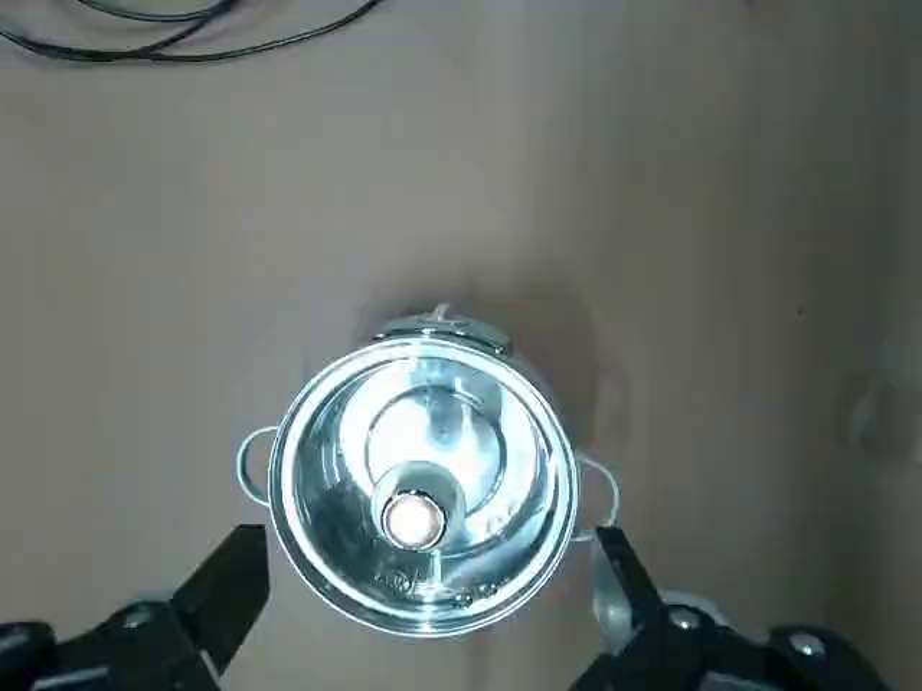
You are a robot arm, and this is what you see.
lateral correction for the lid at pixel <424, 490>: left
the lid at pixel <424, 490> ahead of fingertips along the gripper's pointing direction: 24cm
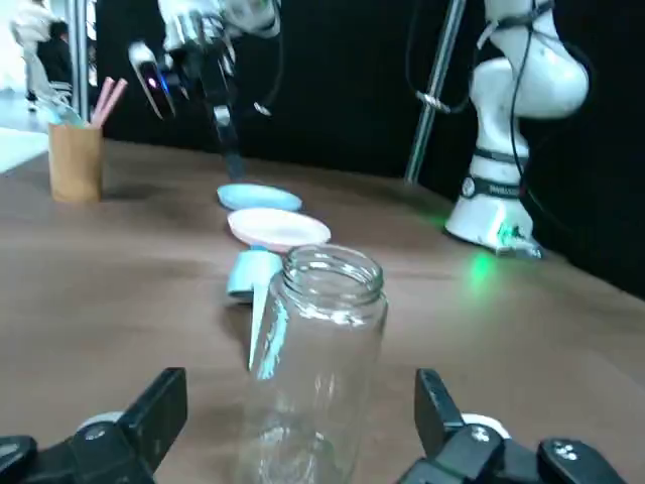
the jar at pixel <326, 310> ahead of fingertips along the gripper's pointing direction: 5cm
